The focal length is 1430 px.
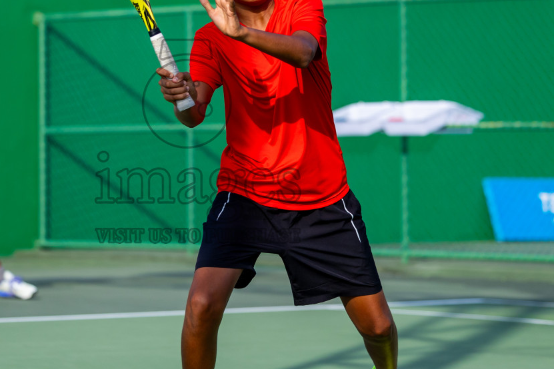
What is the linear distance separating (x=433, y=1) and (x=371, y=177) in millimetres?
2532

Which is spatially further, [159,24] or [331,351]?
[159,24]

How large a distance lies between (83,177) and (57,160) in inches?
16.2

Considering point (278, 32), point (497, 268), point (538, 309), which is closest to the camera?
point (278, 32)

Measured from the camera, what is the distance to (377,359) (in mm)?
5580

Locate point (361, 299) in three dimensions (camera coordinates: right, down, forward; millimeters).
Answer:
(318, 433, 5428)

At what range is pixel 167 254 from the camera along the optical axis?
16003 millimetres

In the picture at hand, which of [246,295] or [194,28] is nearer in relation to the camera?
[246,295]

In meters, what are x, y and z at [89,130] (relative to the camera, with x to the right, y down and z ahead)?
(-2.20, -0.63, 16.61)

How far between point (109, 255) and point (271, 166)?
1112cm

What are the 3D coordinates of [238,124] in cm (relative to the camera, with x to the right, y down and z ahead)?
(-14, -23, 533)

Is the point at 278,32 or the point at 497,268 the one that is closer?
the point at 278,32

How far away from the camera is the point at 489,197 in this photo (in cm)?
1895

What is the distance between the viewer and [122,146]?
54.9ft

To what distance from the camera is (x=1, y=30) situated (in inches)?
659

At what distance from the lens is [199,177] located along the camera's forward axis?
1651cm

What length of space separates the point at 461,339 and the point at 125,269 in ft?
21.5

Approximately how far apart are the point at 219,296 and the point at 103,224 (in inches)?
461

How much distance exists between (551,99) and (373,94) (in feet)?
8.08

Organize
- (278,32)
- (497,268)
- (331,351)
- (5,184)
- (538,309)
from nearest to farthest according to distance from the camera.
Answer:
(278,32), (331,351), (538,309), (497,268), (5,184)

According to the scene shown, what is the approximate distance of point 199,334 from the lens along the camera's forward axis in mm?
5214

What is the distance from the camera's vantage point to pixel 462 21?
19.1m

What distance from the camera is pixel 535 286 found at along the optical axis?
13.4 metres
